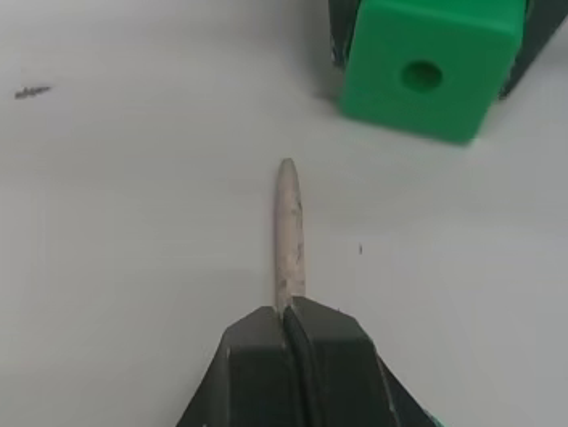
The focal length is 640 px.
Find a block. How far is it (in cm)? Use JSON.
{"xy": [440, 24], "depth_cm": 10.8}
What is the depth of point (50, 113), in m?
0.128
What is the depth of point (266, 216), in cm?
11.6
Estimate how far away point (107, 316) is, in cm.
10.3
